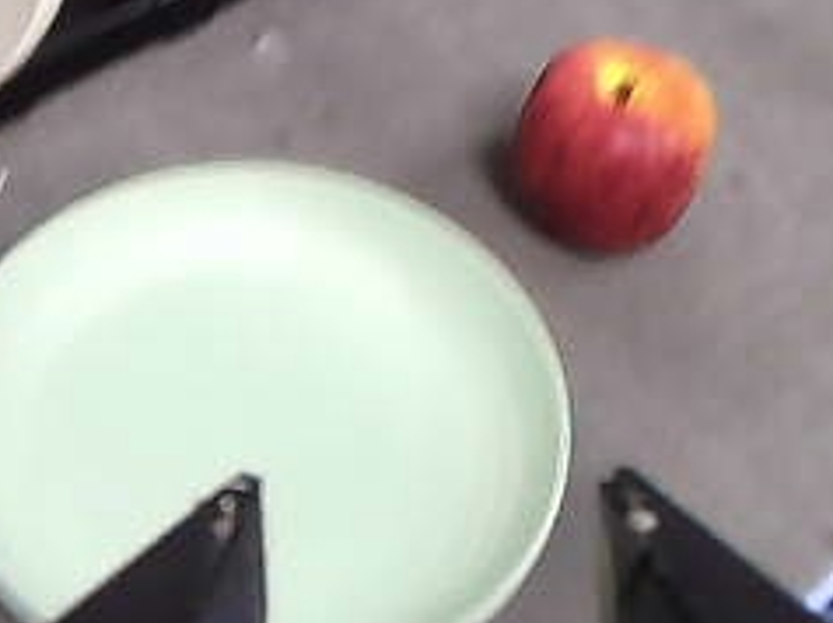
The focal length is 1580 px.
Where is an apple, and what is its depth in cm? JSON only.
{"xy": [614, 124], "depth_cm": 55.4}
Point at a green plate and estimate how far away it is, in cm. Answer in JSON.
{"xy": [281, 323], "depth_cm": 54.5}
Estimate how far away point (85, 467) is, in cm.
50.1
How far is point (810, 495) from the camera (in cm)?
54.0
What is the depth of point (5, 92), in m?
0.582
